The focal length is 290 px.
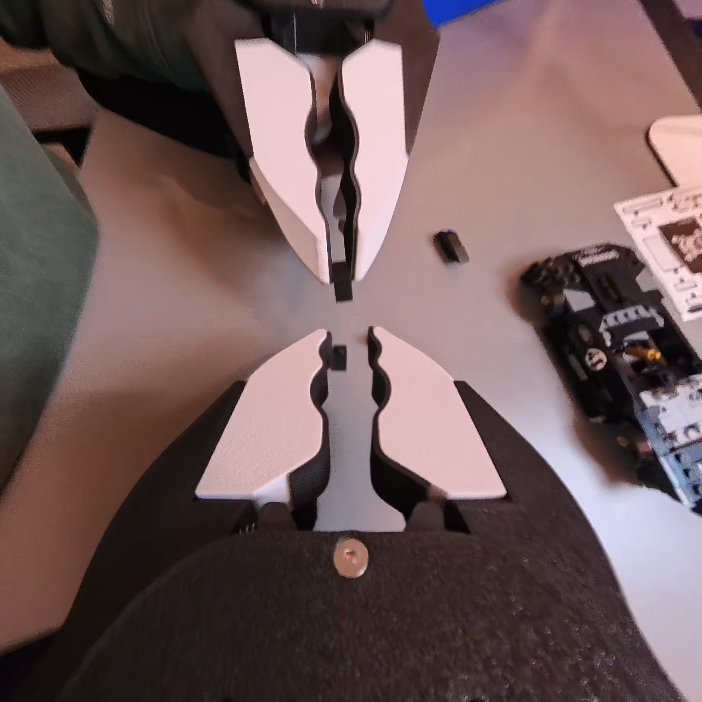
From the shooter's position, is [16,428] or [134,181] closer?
[16,428]

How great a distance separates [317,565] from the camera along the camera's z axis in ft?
0.159

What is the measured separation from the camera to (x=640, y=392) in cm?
16.6

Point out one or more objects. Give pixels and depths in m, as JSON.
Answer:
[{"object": "small black brick", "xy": [451, 246], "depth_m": 0.209}]

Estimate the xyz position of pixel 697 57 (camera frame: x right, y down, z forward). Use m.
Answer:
(0.376, -0.319, 0.319)

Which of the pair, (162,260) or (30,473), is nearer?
(30,473)

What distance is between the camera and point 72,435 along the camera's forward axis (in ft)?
0.546

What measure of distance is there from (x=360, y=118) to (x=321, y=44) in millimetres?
41

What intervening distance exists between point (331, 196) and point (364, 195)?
12.8 cm

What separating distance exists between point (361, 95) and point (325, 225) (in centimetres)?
5.3

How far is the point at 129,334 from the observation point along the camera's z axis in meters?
0.187

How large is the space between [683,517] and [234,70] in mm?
320

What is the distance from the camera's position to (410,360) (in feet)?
0.345

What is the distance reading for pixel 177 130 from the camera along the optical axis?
23.3 centimetres

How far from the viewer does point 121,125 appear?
0.239m

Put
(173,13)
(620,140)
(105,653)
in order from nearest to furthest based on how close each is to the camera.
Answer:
(105,653) → (173,13) → (620,140)

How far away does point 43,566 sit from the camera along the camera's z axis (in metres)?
0.147

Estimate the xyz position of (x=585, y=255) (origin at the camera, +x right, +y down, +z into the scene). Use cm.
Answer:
(15.3, -6.2, 19.2)
